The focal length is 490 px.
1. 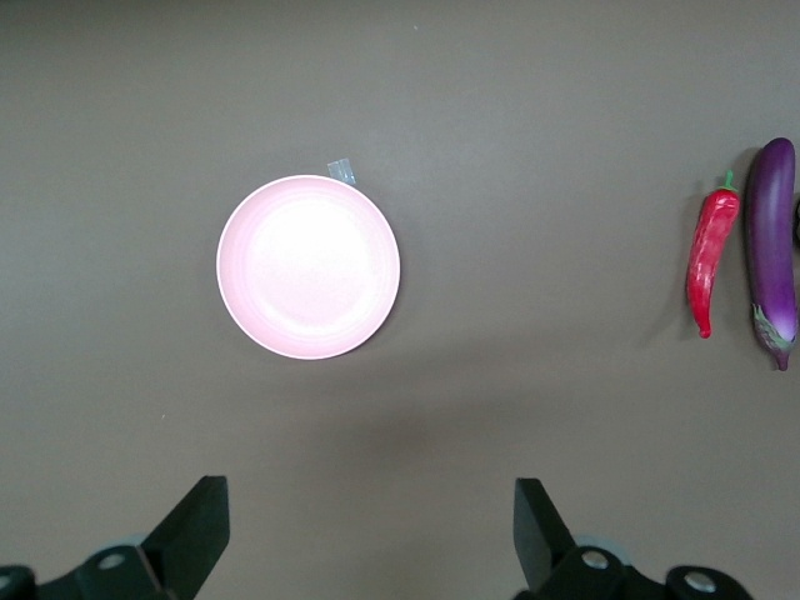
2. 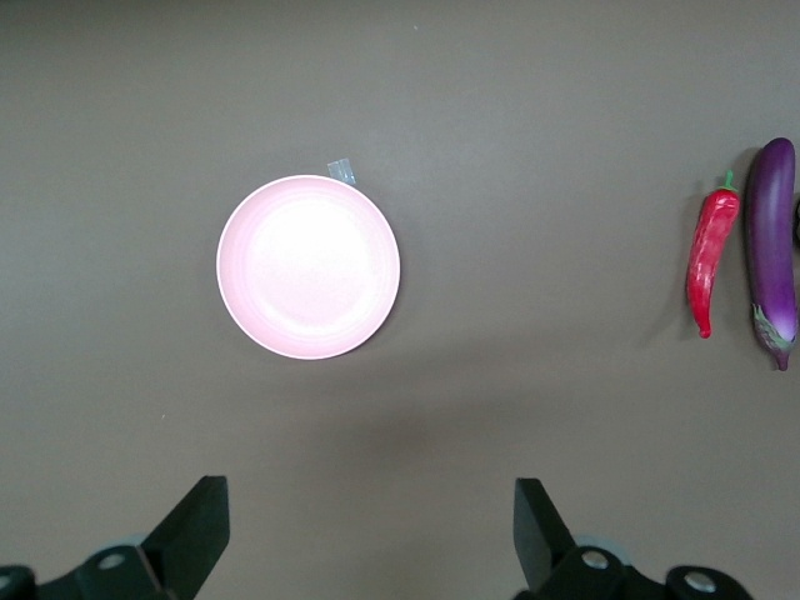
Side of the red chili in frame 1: right.
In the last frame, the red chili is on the right.
